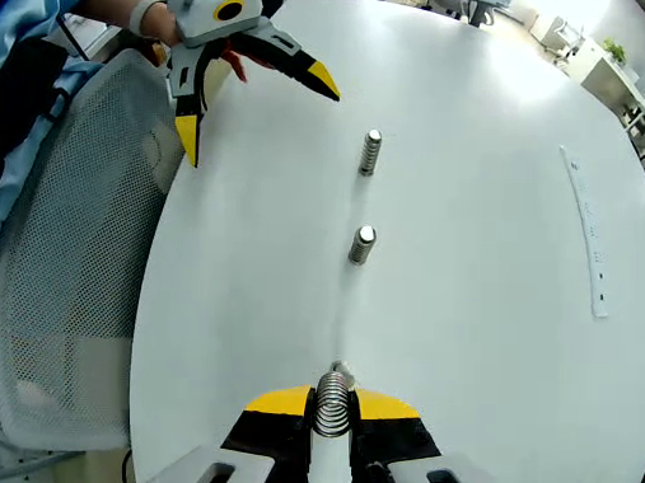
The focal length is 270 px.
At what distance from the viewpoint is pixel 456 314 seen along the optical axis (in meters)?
0.229

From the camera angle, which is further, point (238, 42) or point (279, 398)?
point (238, 42)

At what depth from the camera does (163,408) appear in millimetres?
192

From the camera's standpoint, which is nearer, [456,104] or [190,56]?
[190,56]

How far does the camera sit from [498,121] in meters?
0.326

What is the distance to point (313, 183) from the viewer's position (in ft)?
0.900

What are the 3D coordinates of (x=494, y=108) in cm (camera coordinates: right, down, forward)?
(27.8, -22.3, 33.7)

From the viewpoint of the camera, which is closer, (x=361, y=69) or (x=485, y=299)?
(x=485, y=299)

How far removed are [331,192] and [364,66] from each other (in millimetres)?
246

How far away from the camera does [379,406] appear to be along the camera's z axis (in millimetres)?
84

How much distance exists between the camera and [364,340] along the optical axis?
22.2 cm

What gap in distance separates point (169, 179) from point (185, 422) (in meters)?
0.293

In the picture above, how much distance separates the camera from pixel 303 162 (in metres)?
0.284

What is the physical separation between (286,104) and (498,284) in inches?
12.94

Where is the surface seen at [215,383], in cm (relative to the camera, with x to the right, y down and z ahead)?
(-9.7, 12.6, 20.5)

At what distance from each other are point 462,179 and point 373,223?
0.129 meters

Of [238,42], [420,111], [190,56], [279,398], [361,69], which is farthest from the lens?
[361,69]

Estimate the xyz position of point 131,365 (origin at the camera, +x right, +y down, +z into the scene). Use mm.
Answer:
(-197, 123, 204)

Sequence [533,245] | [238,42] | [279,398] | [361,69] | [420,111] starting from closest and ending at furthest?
[279,398] → [238,42] → [533,245] → [420,111] → [361,69]

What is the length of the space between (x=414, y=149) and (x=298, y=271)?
19.6 centimetres

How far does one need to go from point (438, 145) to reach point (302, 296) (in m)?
0.242

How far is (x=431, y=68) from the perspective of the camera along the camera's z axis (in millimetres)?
365

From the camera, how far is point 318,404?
9.5 cm
